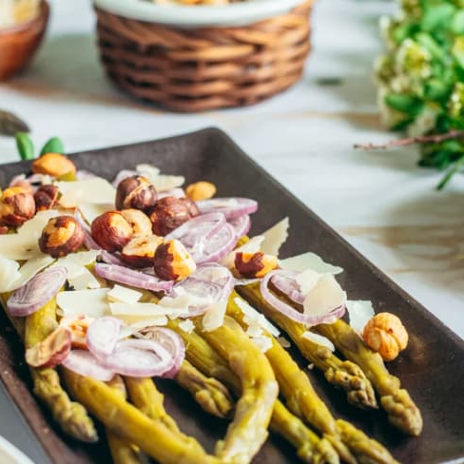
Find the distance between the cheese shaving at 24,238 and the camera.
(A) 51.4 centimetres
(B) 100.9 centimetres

A

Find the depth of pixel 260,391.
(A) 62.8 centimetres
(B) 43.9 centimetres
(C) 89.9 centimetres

B

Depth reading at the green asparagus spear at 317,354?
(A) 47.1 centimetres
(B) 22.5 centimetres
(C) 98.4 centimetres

A

